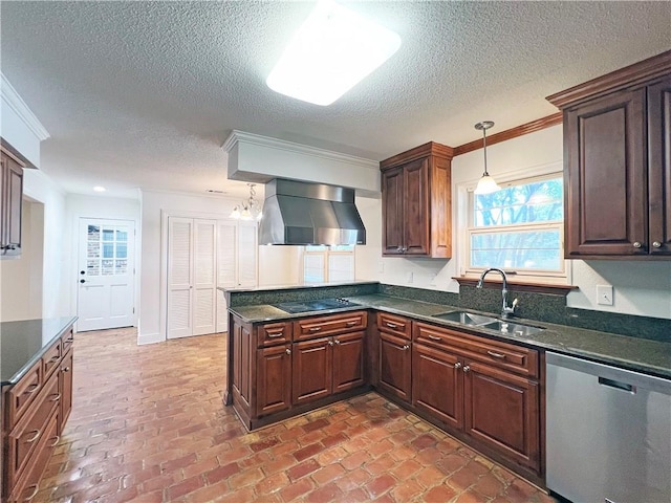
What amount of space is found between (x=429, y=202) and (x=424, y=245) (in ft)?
1.37

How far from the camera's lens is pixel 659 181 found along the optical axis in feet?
5.32

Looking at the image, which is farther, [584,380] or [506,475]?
[506,475]

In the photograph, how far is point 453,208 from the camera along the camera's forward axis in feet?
10.3

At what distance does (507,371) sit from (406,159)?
2.13 m

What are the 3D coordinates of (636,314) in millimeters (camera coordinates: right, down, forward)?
(1938, 408, 2006)

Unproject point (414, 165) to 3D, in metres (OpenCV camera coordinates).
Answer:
(0.80, -0.88, 3.16)

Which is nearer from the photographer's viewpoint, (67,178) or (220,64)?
(220,64)

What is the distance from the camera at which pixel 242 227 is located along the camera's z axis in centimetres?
588

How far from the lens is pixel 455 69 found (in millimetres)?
1734

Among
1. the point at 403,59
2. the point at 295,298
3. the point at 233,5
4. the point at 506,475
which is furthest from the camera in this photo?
the point at 295,298

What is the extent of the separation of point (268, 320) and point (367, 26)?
2049 millimetres

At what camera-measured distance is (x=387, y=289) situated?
153 inches

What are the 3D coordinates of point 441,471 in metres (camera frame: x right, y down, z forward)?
(0.70, 1.44, 2.04)

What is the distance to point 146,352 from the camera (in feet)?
14.7

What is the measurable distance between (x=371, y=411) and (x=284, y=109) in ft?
8.58

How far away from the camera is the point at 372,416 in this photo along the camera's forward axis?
2727 mm

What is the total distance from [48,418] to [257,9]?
264 centimetres

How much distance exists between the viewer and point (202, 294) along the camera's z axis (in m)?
5.45

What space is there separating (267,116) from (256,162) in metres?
0.50

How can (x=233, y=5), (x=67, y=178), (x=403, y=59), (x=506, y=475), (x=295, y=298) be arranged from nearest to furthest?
(x=233, y=5)
(x=403, y=59)
(x=506, y=475)
(x=295, y=298)
(x=67, y=178)

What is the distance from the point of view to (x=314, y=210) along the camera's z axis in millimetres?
3137

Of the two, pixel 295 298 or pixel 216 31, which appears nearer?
pixel 216 31
